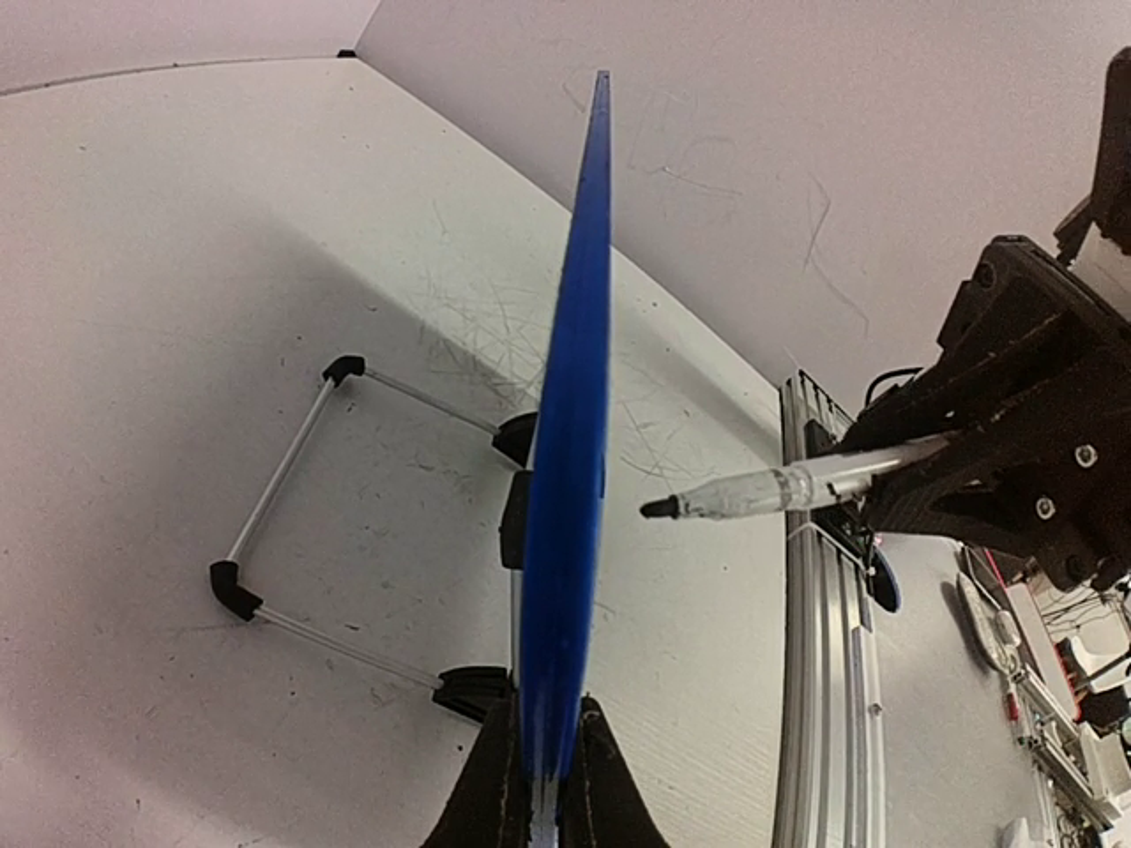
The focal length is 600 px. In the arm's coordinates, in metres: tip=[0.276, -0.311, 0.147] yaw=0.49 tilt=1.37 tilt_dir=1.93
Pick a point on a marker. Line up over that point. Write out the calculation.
Marker: pixel (806, 484)
Where the gripper would land: (332, 823)
Offset right in the picture ≈ 0.035 m
Offset up in the picture ≈ 0.039 m
Picture right, in the arm's axes = (cos(yaw), sin(yaw)) = (cos(0.49), sin(0.49)) = (0.882, 0.471)
Picture up, in the arm's axes = (-sin(yaw), cos(yaw)) = (-0.471, 0.882)
Move = offset right · picture right + offset up · picture up = 0.035 · (0.882, 0.471) + 0.039 · (-0.471, 0.882) = (0.013, 0.051) m
New position = tip + move = (0.276, -0.311) + (0.013, 0.051) = (0.289, -0.260) m
Distance to move = √(0.013² + 0.051²) = 0.053 m
Lined up before moving (within 0.02 m)? 0.053 ≥ 0.02, so no
